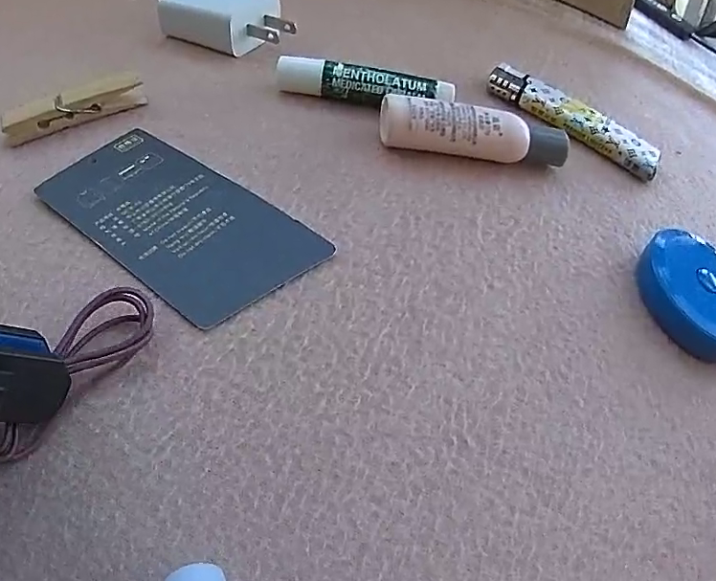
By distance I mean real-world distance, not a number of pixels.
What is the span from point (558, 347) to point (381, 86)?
120 mm

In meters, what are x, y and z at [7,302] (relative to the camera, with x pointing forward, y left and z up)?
(0.161, 0.107, 0.001)

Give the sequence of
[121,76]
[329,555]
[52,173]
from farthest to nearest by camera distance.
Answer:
[121,76] > [52,173] > [329,555]

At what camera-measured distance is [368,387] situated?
157mm

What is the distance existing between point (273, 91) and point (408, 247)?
9.8cm

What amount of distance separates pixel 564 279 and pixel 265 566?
0.132 metres

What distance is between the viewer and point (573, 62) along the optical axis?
0.980 feet

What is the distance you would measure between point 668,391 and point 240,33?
0.220 metres

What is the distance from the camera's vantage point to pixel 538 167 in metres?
0.229

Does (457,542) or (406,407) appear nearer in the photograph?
(457,542)

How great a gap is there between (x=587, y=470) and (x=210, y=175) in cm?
15.2

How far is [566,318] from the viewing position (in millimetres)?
182

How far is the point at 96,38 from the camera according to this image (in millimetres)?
268

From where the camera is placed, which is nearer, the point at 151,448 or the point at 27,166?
the point at 151,448

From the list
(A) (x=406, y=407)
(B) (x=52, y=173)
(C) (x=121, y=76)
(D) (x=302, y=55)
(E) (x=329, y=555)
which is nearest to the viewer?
(E) (x=329, y=555)

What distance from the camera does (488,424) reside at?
0.155m

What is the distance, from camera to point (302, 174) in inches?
8.12

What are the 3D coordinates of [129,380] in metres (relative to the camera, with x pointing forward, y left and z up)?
(0.149, 0.061, -0.023)

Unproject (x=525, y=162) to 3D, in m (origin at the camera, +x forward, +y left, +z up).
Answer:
(0.229, -0.069, 0.054)

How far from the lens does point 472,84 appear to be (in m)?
0.262

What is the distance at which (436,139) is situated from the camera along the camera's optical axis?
212 mm

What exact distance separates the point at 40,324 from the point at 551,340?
0.505 ft

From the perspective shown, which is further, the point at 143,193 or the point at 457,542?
the point at 143,193
